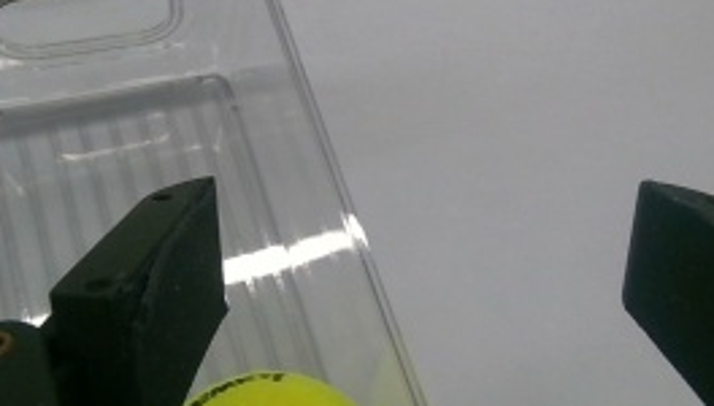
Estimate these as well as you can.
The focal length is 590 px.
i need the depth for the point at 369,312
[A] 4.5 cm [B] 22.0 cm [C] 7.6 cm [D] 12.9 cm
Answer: [B] 22.0 cm
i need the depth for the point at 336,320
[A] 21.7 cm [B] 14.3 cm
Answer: [A] 21.7 cm
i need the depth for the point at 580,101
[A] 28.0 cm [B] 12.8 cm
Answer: [A] 28.0 cm
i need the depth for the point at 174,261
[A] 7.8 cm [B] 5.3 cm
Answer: [A] 7.8 cm
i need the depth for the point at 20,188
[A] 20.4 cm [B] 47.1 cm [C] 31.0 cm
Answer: [A] 20.4 cm
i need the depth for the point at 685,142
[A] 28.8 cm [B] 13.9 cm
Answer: [A] 28.8 cm
